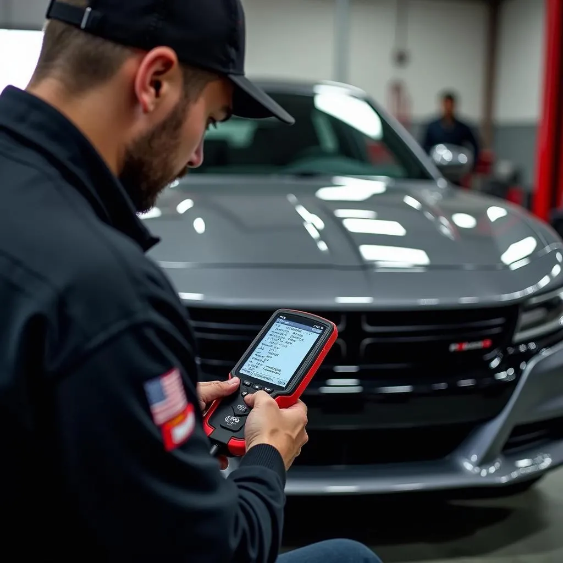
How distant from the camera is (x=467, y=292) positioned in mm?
2141

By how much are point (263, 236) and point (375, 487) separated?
743 millimetres

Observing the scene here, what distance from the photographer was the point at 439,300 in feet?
6.89

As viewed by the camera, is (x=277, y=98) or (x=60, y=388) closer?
(x=60, y=388)

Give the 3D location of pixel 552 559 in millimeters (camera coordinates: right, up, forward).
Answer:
(728, -745, 2195)

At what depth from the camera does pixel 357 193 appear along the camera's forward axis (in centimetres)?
289

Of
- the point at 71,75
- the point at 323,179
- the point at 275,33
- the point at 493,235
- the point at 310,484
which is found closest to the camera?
the point at 71,75

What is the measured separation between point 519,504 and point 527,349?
1.88 feet

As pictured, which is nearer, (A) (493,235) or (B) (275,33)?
(A) (493,235)

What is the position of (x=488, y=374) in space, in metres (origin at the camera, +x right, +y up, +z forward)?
(0.55, -0.25, 2.16)

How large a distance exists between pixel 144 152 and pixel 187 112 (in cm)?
7

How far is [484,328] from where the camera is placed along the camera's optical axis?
220 centimetres

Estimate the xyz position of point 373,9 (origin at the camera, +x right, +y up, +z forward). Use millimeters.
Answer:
(1513, 4495, 13531)

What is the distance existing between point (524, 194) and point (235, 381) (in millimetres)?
10767

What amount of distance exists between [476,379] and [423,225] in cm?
55

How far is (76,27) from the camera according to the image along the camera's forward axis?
0.80 metres

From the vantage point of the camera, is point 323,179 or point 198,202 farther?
point 323,179

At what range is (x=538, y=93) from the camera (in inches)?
509

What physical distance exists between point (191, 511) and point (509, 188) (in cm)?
1130

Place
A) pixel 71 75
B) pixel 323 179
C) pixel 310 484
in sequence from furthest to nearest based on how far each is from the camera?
pixel 323 179 → pixel 310 484 → pixel 71 75

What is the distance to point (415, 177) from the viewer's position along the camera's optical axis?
3330mm

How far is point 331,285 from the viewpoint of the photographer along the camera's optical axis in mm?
2082

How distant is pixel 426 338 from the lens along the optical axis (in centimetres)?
214
